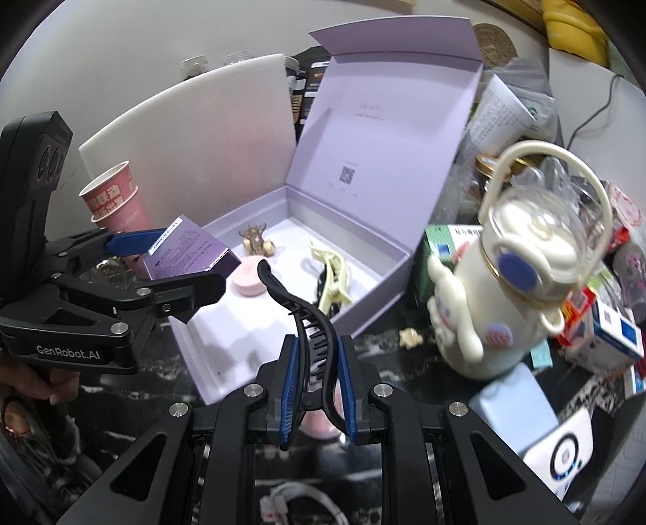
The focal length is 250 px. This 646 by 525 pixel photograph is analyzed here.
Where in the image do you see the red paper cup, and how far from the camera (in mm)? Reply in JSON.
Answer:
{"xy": [115, 202], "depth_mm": 235}

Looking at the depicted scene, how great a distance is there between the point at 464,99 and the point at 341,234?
0.216 meters

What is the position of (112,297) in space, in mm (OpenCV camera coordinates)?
(-86, 9, 78)

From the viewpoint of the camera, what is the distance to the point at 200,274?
118mm

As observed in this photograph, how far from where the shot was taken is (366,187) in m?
0.256

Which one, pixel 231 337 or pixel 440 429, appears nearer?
pixel 440 429

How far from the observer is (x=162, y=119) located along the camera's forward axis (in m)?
0.229

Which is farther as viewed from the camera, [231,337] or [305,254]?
[305,254]

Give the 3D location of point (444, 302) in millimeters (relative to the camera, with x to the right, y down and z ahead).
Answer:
(89, 19, 159)

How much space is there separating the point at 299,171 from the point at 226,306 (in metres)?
0.208

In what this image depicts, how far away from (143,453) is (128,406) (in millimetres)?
248

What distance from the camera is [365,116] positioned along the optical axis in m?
0.242

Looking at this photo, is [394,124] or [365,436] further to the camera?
[394,124]

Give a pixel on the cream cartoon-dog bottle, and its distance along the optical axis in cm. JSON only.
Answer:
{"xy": [513, 283], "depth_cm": 10.6}

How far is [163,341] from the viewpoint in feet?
0.834

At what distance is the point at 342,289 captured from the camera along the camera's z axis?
229 mm

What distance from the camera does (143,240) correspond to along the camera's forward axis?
164 millimetres

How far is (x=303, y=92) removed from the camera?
328 millimetres

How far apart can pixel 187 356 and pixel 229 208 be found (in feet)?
0.786
